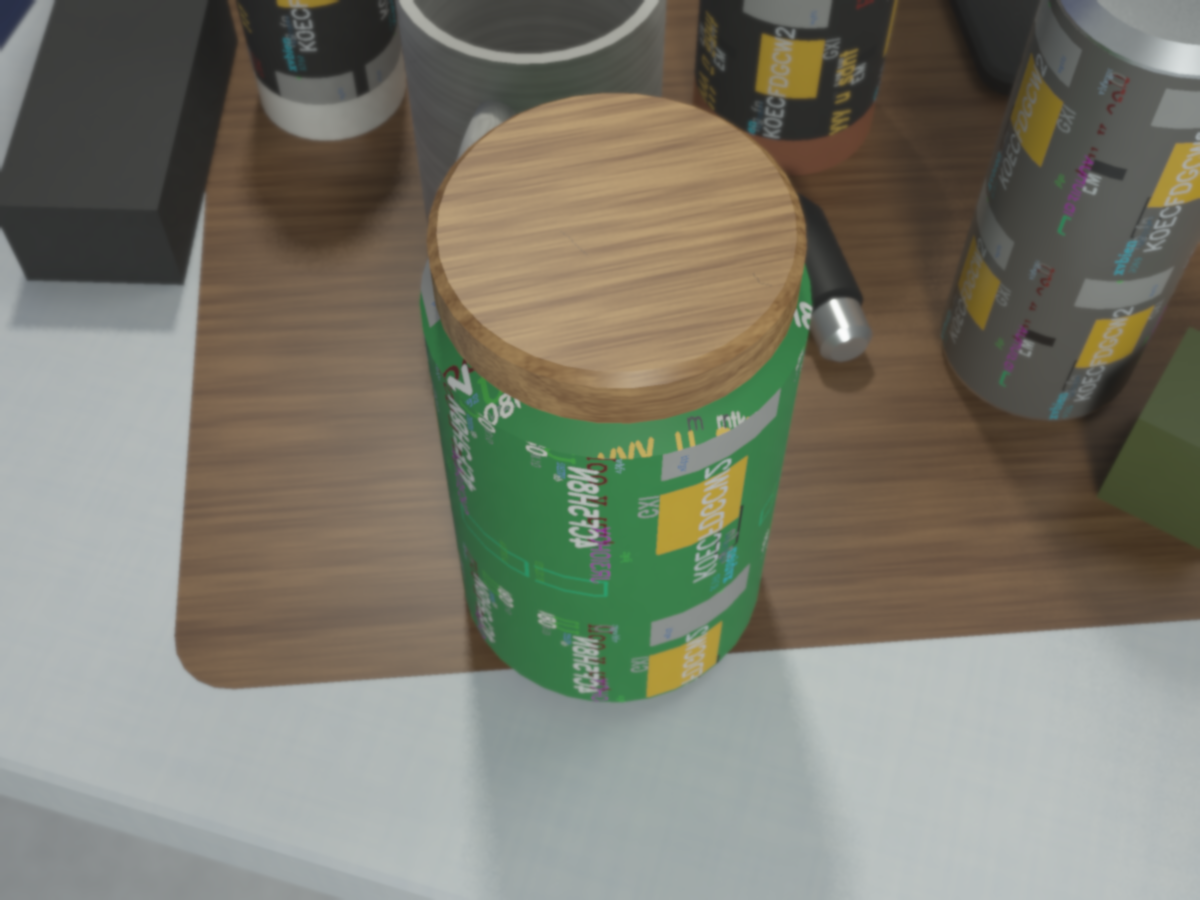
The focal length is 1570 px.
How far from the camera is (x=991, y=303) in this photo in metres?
0.395

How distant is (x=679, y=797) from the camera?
0.368 metres

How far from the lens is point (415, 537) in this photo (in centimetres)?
40.5

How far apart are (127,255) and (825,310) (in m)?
0.194

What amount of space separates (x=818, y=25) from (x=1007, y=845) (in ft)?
0.707

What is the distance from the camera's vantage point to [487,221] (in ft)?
0.929

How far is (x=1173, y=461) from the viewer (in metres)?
0.384

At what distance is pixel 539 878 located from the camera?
0.358 metres

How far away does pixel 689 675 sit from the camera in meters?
0.373

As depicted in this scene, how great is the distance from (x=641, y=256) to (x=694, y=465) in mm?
39

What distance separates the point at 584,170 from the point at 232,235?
198 millimetres

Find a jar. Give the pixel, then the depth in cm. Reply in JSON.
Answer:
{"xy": [614, 384], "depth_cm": 26.6}

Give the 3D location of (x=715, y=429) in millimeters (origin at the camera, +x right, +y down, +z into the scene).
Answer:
(21, -4, 282)

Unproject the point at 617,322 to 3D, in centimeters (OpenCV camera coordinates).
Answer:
(0.3, -2.2, 27.1)

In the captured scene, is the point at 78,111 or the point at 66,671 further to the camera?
the point at 78,111

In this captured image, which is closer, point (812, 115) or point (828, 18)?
point (828, 18)

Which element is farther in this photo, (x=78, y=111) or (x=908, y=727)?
(x=78, y=111)

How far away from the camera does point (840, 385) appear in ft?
1.410
